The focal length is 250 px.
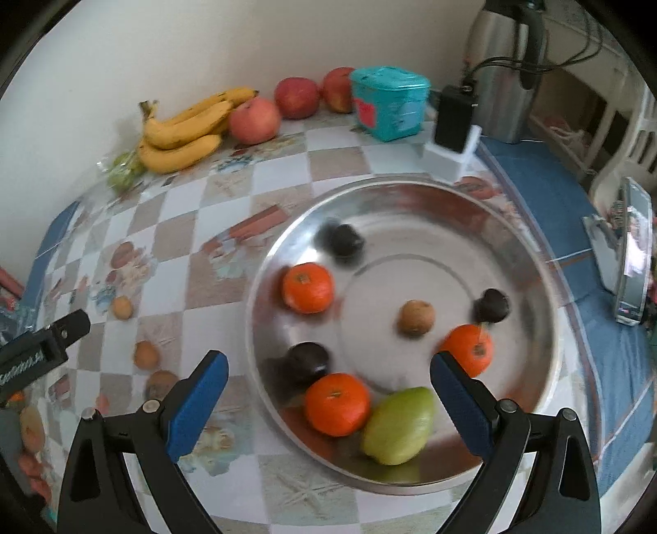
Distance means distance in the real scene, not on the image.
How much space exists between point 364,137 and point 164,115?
1.296 feet

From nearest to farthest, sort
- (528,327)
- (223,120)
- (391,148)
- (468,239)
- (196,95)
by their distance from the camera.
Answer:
(528,327)
(468,239)
(391,148)
(223,120)
(196,95)

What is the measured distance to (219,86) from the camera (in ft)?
1.054

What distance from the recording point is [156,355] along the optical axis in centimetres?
18.0

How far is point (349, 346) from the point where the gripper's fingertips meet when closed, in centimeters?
5.2

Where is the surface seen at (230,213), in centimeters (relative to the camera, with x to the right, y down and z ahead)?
(-10.3, -7.4, 24.9)

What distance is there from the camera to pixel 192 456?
0.145 metres

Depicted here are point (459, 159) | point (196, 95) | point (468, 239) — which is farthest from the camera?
point (196, 95)

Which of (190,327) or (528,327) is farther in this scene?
(190,327)

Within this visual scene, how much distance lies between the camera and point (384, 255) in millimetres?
207

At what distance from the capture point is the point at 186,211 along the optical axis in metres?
0.262

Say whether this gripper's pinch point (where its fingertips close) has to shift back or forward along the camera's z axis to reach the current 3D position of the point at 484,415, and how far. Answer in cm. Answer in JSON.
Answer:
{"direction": "back", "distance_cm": 6.8}

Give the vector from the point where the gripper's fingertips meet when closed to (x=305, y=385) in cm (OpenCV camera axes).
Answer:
(-1.6, 3.5, 3.5)

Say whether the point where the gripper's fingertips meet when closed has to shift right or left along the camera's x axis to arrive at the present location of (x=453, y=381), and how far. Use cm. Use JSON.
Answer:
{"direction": "right", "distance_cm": 4.8}

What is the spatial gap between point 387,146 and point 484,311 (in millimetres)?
227

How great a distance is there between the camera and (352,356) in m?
0.174

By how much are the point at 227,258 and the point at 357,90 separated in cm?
25.1

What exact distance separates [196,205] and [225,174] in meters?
0.057

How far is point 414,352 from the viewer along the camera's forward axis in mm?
170

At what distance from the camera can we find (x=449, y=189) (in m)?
0.191

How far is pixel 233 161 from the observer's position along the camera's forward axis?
0.295 m

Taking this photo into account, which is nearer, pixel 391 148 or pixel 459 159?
pixel 459 159

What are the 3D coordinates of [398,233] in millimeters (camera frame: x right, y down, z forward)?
(63, -43, 214)

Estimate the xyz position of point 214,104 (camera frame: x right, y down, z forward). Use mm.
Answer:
(-166, -263, 276)

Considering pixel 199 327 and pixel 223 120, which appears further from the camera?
pixel 223 120

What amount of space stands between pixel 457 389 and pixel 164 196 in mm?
383

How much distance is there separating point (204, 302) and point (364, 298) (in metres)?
0.140
